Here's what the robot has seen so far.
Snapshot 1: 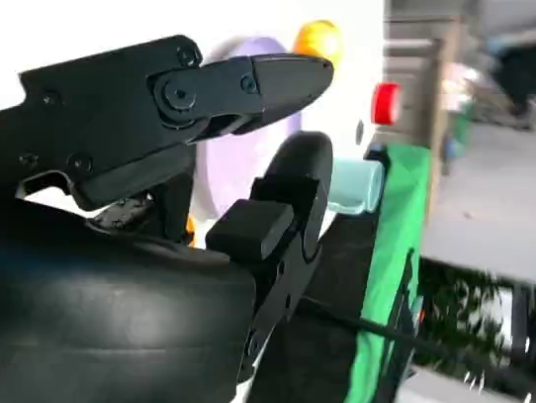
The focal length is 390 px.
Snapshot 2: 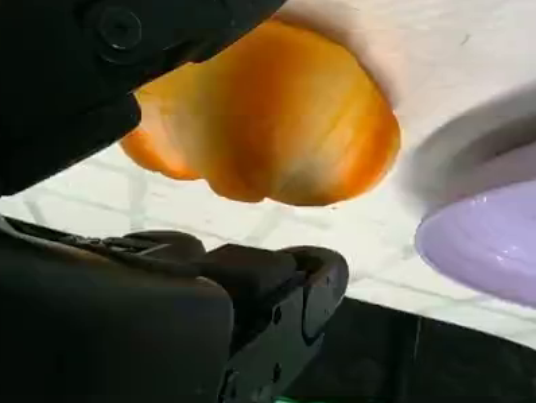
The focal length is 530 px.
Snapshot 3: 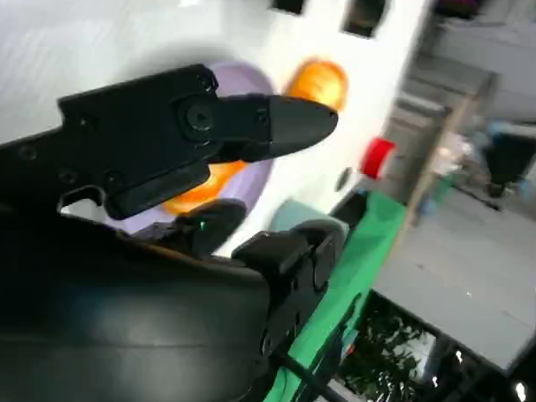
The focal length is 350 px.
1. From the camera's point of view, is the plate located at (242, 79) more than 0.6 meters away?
no
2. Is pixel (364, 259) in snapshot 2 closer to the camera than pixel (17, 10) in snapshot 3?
no
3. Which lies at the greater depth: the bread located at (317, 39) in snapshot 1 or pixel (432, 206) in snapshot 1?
pixel (432, 206) in snapshot 1
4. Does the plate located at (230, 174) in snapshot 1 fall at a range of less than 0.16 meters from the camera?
no
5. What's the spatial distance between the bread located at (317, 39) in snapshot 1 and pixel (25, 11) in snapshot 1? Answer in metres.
0.34 meters
